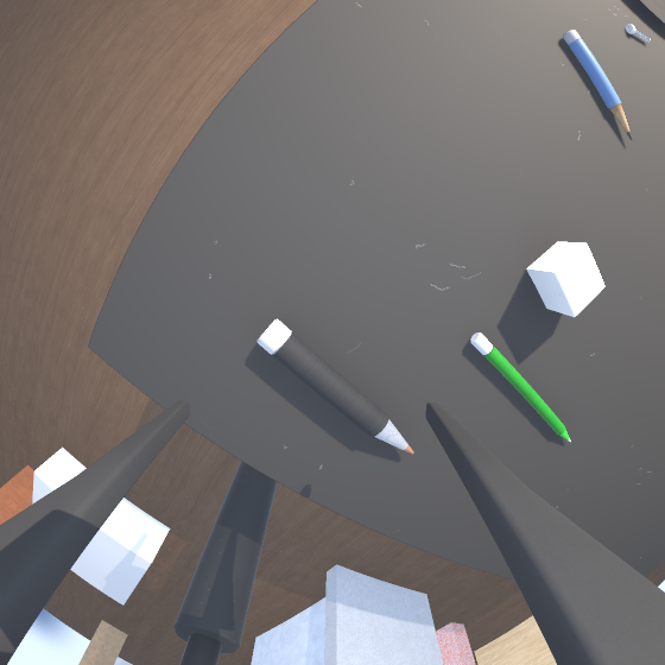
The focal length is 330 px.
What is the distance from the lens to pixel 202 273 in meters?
0.192

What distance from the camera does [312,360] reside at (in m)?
0.188

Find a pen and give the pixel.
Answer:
(518, 382)

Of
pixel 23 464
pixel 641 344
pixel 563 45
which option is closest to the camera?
pixel 563 45

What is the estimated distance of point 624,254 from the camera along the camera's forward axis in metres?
0.184

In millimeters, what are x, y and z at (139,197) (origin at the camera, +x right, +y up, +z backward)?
(-568, 396, -811)

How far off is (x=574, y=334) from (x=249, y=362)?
22.9 cm

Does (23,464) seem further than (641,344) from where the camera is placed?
Yes

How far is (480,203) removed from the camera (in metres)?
0.180

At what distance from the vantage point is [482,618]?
1.291m

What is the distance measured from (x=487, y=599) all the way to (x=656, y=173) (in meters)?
1.960

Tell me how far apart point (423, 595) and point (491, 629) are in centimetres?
91.5

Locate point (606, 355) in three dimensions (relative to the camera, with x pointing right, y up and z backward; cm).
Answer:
(21.8, -1.8, -20.3)

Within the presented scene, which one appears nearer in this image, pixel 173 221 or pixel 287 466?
pixel 173 221

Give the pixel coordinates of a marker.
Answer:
(597,77)

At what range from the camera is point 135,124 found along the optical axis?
754 mm

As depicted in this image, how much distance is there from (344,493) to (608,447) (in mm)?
250

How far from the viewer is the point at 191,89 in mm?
735

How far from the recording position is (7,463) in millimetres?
1082

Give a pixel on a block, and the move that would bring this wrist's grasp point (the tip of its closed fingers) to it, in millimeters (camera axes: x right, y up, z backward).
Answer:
(567,277), offset (146, 64, -26)
